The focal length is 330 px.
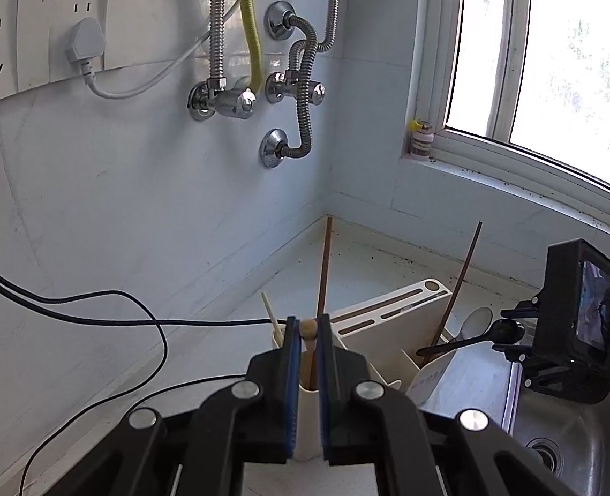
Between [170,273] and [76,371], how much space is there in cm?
18.5

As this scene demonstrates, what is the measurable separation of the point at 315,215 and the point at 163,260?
409 mm

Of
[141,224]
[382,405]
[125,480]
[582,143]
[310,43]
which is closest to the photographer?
[125,480]

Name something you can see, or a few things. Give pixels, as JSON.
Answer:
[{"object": "pale wooden chopstick", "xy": [309, 329]}, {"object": "window", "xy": [557, 39]}]

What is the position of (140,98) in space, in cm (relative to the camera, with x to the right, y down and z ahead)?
(-17.0, -15.3, 28.2)

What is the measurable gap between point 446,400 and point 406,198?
0.41 meters

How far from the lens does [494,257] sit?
603mm

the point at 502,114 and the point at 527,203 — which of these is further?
the point at 502,114

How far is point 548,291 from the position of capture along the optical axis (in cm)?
18.4

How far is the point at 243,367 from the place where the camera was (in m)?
0.45

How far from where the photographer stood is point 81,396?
320 millimetres

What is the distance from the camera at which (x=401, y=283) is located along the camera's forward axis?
24.96 inches

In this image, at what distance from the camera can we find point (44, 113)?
0.651 ft

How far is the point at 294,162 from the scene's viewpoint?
581 millimetres

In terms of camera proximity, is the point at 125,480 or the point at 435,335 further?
the point at 435,335

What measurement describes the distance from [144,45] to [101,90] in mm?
70

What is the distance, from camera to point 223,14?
285 mm

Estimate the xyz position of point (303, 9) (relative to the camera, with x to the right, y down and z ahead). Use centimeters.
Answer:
(-0.5, -38.3, 42.8)
